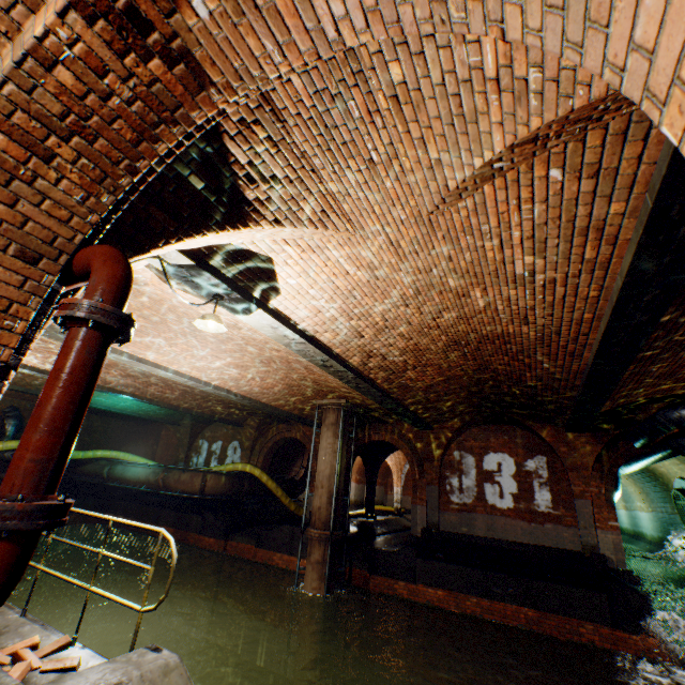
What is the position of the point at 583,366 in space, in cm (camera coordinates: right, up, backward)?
(453, -45, -643)

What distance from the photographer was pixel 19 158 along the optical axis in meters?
1.90

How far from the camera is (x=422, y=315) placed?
586 centimetres

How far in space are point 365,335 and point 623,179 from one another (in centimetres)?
433

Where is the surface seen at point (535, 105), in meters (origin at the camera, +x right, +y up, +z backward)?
(1.21, 1.49, -2.15)

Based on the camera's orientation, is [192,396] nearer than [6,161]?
No

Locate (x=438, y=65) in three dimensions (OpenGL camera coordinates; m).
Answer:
(0.64, 1.84, -2.28)

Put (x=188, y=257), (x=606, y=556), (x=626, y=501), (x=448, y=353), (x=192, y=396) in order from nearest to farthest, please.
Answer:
(x=188, y=257)
(x=448, y=353)
(x=606, y=556)
(x=192, y=396)
(x=626, y=501)

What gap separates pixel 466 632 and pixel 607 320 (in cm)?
1028

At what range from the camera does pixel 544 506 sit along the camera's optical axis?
39.4 feet

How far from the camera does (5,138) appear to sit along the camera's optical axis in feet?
6.00

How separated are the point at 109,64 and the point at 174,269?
2735 millimetres

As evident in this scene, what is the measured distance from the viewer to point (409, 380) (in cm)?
887

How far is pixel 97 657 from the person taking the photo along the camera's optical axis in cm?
373

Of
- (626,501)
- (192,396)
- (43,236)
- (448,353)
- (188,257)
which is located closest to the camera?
(43,236)

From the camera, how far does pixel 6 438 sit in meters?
16.3

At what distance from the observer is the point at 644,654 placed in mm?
8266

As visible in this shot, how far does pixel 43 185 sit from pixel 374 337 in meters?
5.24

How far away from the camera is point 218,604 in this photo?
46.1 ft

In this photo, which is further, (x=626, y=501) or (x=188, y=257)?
(x=626, y=501)

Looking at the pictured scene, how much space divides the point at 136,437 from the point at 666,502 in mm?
31451

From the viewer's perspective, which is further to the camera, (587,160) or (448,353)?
(448,353)

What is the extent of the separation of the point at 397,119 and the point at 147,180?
6.53ft
